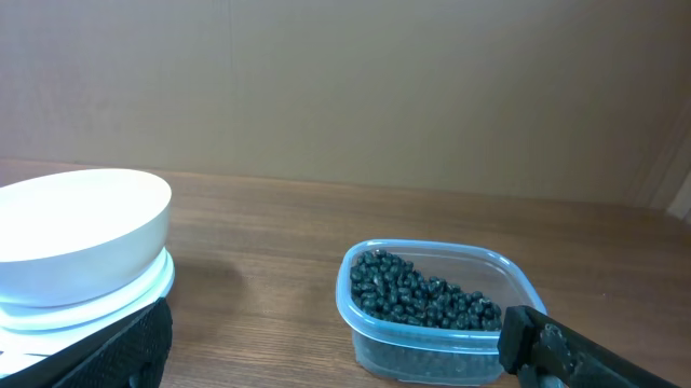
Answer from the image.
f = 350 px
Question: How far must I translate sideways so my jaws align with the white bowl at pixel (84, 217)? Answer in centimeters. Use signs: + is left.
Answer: 27.7

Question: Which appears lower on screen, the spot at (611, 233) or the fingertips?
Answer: the fingertips

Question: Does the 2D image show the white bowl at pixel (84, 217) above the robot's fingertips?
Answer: yes

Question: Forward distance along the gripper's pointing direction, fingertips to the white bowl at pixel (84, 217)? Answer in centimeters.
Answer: 25.4

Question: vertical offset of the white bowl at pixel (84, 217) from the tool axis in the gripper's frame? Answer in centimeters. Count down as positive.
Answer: 10.6

